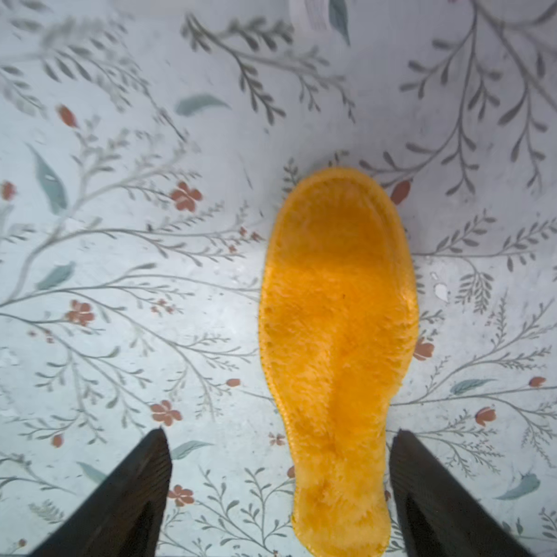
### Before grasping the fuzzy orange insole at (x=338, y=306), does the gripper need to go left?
No

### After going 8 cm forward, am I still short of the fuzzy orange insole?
No

